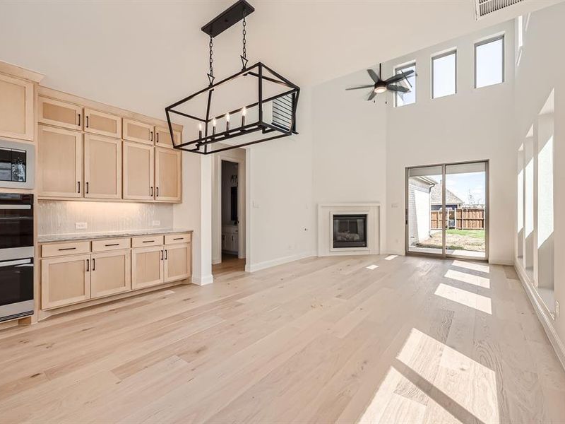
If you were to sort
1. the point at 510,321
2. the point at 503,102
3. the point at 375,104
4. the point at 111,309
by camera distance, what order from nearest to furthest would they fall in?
the point at 510,321
the point at 111,309
the point at 503,102
the point at 375,104

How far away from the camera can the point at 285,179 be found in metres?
6.14

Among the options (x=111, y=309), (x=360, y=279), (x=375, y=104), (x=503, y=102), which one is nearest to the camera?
(x=111, y=309)

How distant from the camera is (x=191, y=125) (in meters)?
4.43

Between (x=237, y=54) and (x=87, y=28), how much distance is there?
130cm

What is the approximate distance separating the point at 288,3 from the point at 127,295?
155 inches

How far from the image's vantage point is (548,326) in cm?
248

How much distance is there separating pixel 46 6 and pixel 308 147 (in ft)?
17.9

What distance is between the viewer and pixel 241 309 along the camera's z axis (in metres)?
3.25

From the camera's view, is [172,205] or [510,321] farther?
[172,205]

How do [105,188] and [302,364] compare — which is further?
[105,188]

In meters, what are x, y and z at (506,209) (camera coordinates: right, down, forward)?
(4.84, -0.05, 5.67)

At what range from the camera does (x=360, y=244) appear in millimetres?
7164

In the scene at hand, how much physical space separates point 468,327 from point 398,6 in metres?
2.95

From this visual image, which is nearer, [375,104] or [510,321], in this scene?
[510,321]

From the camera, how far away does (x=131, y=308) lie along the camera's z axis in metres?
3.40

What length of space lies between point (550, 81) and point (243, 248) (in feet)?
19.3

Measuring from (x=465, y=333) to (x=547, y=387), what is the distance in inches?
31.7

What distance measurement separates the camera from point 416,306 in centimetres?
327

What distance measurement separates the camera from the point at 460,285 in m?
4.13

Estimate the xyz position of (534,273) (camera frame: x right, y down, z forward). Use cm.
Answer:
(321, 79, 332)

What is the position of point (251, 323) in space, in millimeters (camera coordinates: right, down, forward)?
(-325, 1173, 2856)

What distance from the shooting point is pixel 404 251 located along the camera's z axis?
22.5 ft
